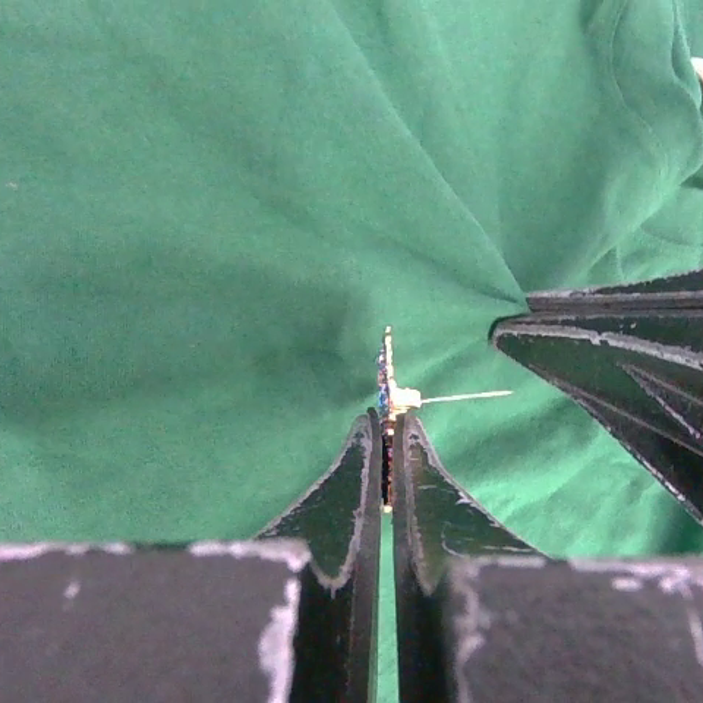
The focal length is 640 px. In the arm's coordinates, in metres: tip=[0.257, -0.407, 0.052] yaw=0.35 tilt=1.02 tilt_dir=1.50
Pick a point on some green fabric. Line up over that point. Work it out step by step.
Green fabric: pixel (126, 198)
Spot straight below the gripper: (317, 420)
Offset right in the image ≈ -0.051 m
Offset up in the image ≈ 0.055 m
Image right, in the arm's axes = (cos(yaw), sin(yaw)) = (cos(0.35), sin(0.35)) = (0.939, 0.343)
Image up, in the arm's axes = (-sin(yaw), cos(yaw)) = (-0.343, 0.939)
Move = offset right × image right + offset up × image up = -0.051 × (0.939, 0.343) + 0.055 × (-0.343, 0.939) = (-0.067, 0.034) m
Target = tip + move = (0.257, -0.407) + (-0.067, 0.034) = (0.190, -0.373) m
Distance to move = √((-0.067)² + 0.034²) = 0.075 m
Lined up before the move (within 0.02 m)? 0.075 ≥ 0.02, so no
